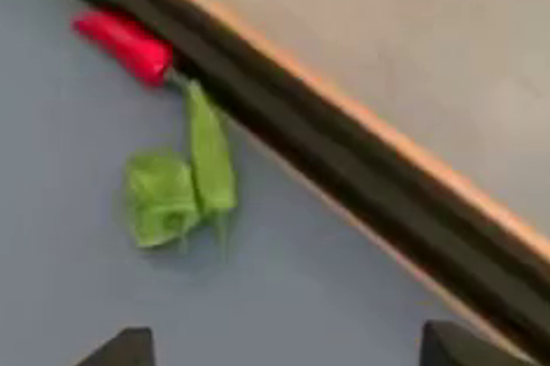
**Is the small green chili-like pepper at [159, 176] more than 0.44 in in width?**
Yes.

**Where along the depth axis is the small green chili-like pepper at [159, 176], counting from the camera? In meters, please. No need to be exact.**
0.25 m.

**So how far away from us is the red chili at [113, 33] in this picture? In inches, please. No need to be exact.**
12 in.

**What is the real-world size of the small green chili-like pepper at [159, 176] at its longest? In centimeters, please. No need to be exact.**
3 cm.

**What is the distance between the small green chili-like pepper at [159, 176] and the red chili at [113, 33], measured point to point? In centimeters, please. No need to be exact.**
8 cm.

